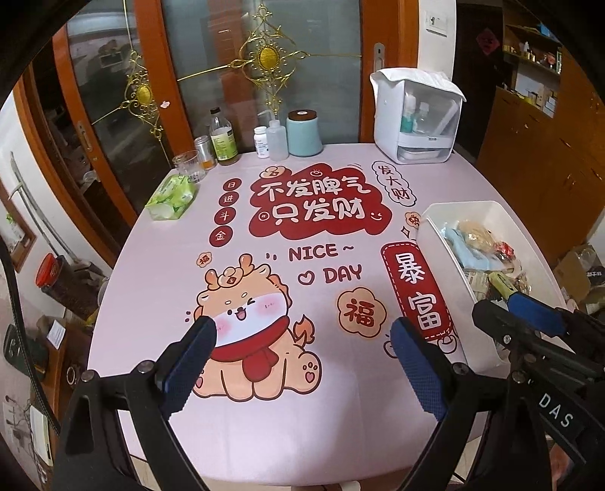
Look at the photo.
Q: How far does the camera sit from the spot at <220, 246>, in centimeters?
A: Looking through the camera, the spot at <220, 246> is about 47.4 centimeters away.
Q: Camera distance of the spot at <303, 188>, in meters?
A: The camera sees the spot at <303, 188> at a depth of 0.580 meters.
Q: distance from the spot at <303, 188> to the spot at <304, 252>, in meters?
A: Measured point to point, the spot at <303, 188> and the spot at <304, 252> are 0.211 meters apart.
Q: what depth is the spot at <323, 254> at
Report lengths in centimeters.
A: The range from the camera to the spot at <323, 254> is 44.1 centimeters.
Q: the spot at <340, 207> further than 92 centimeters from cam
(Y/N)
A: N
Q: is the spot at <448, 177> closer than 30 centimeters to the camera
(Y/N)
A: N
